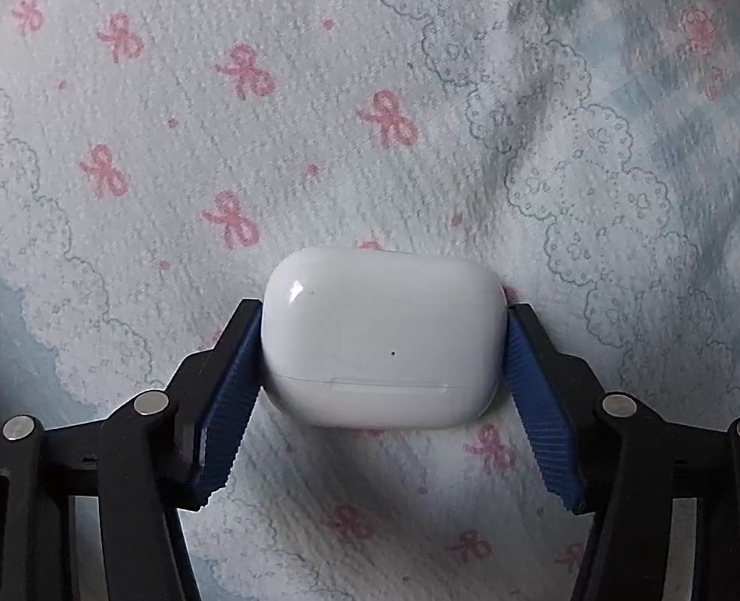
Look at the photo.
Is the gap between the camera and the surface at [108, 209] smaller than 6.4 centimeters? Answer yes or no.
no

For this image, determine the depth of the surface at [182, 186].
Somewhere near 11.6 centimeters.

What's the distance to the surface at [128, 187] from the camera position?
That's 11.5 centimeters.

